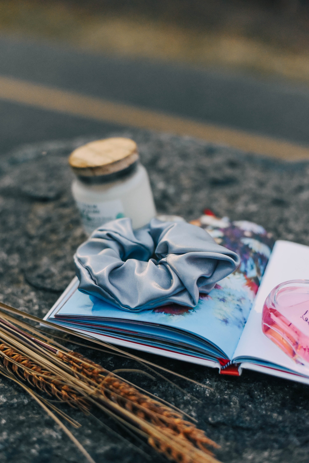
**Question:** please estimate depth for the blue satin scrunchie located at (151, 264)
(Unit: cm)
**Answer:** around 41.5 cm

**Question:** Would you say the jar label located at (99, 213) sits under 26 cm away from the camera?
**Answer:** nope

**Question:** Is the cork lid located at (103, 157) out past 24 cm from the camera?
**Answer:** yep

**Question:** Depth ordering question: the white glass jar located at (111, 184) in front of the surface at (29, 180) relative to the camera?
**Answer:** yep

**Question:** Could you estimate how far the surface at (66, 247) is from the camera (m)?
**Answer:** around 0.551 m

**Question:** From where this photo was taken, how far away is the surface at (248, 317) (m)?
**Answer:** around 0.417 m

